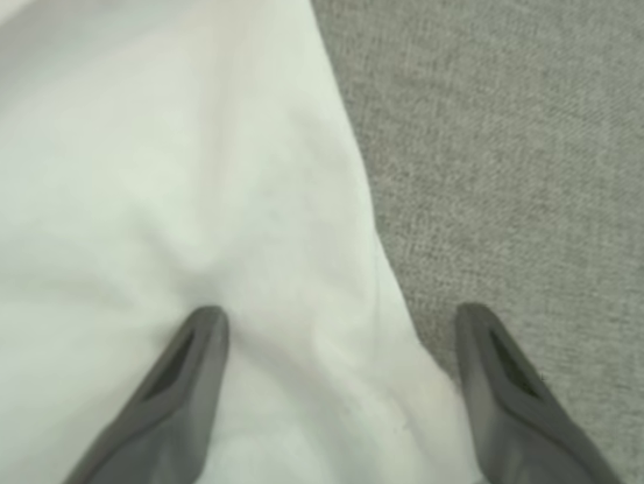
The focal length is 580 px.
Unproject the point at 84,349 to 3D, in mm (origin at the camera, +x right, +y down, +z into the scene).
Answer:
(-37, 17, 88)

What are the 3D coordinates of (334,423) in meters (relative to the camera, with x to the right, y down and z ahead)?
(0.002, 0.029, 0.090)

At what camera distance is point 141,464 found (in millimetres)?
71

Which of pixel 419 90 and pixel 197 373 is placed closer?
pixel 197 373

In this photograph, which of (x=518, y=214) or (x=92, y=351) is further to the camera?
(x=518, y=214)

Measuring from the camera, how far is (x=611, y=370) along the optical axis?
110 millimetres

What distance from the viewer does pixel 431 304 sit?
0.335 feet

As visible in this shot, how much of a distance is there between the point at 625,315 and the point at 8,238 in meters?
0.11

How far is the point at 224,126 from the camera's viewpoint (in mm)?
95

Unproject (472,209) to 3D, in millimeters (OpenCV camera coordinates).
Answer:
(28, -6, 108)

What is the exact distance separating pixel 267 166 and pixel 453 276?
0.04 m

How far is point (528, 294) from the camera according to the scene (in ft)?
0.35

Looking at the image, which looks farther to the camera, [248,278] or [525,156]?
[525,156]

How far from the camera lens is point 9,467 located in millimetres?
80

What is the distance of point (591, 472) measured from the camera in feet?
0.22

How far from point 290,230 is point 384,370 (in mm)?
28

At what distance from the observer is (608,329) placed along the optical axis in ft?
0.37

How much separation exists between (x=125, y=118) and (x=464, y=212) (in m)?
0.06

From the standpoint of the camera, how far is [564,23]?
0.12 metres

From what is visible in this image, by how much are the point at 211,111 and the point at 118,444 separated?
5.4 centimetres
